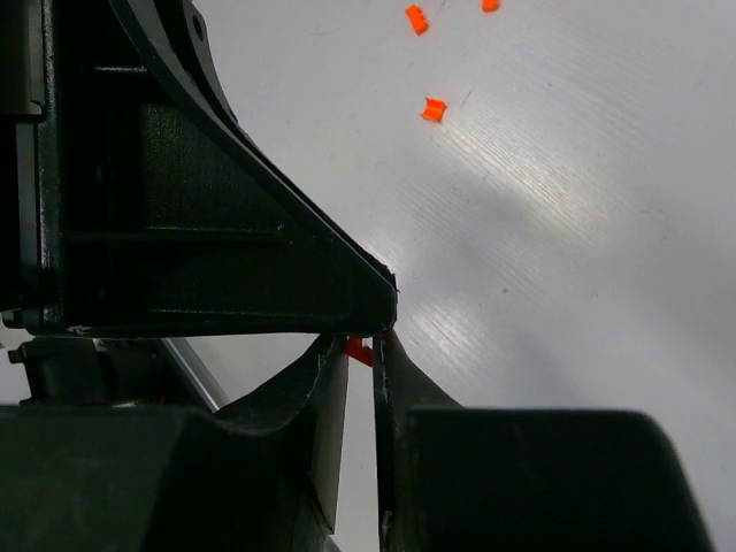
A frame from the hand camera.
point [350, 483] z distance from camera:
0.410 m.
point [198, 251] z distance from camera:
0.116 m.
depth excess of point [462, 191] over point [664, 173]:
0.065 m.
measured distance point [641, 381] to point [681, 367]:
0.026 m.
